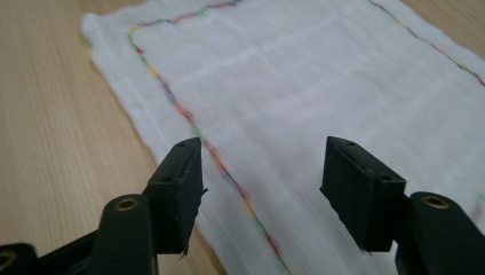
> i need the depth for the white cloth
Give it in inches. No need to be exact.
Around 7 inches.
